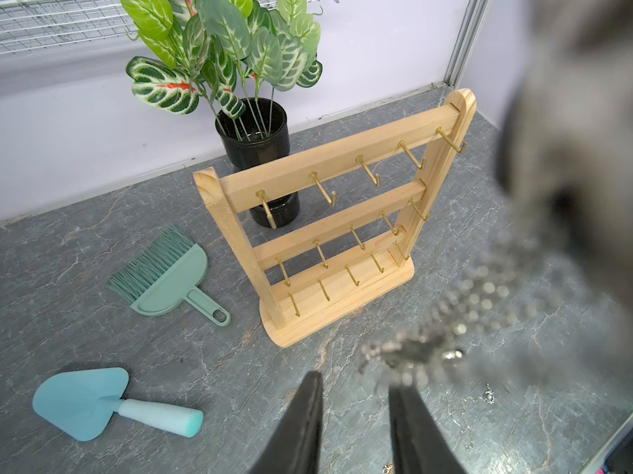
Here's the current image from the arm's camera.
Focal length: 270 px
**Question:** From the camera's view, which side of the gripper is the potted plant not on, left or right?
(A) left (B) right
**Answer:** B

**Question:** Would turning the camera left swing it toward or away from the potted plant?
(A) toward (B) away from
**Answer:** A

